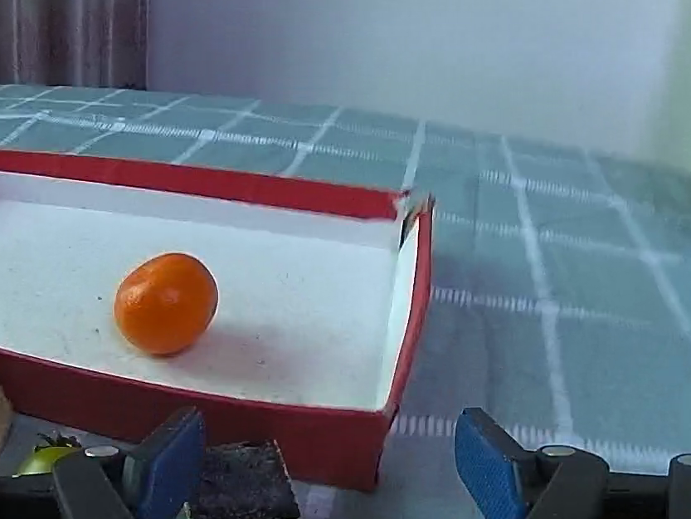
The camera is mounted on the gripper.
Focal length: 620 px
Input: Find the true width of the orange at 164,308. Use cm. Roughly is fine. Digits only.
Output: 4
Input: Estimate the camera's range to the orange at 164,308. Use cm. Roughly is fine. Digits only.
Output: 24
